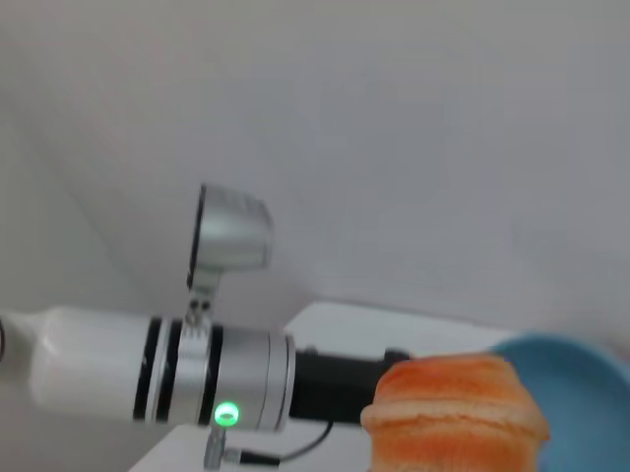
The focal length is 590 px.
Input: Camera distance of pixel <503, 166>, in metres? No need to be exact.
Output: 0.48 metres
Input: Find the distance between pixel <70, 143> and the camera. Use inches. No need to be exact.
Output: 43 inches
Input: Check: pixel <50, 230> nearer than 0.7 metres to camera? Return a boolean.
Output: False
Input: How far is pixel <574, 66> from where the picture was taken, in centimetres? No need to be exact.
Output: 39 centimetres
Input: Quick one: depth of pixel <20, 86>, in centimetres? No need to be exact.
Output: 106 centimetres
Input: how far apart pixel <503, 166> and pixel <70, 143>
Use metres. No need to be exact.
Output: 0.87 metres
